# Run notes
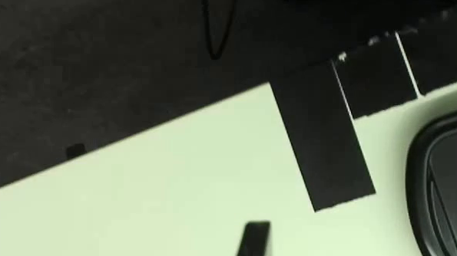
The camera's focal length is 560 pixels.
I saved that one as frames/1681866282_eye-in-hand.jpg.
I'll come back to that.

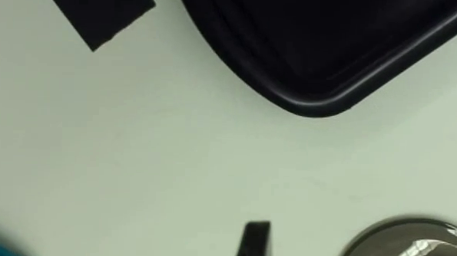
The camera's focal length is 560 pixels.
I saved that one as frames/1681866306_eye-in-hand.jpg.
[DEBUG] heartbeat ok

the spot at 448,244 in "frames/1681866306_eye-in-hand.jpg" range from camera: 1 ft
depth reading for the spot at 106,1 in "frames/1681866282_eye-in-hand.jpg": 5 ft
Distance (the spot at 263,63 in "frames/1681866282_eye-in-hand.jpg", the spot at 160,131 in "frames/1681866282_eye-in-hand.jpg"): 3 ft
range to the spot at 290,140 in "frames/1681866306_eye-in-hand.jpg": 1 ft
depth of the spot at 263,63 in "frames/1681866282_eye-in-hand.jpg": 4 ft
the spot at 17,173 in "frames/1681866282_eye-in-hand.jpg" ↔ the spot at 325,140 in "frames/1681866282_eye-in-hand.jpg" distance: 4 ft
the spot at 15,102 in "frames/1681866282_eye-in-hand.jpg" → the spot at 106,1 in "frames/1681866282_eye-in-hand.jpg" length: 1 ft
